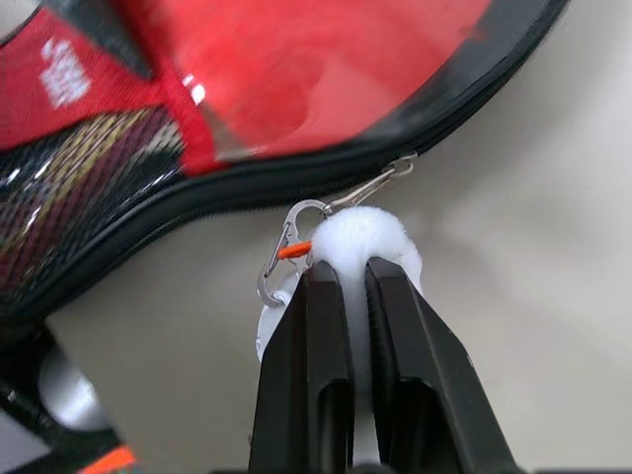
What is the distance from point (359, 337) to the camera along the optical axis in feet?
0.263

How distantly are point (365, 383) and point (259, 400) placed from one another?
2.4cm

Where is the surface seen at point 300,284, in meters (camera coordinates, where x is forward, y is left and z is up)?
(0.080, 0.002, -0.010)

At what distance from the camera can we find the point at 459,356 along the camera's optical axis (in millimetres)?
66

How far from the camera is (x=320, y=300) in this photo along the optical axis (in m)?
0.072

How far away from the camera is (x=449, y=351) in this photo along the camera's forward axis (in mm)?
67

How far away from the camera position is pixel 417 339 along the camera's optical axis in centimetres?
6.5

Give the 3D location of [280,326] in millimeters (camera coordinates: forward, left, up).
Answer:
(72, 5, -16)

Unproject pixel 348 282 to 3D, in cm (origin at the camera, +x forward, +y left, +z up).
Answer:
(8.3, -0.8, -1.0)

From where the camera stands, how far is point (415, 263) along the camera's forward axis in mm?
101

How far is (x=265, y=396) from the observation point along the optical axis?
0.061 metres

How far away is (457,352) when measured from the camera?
0.067 metres

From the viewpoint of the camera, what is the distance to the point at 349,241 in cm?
8.8

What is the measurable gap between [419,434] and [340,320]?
0.072 ft

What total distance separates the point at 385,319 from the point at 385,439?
21mm
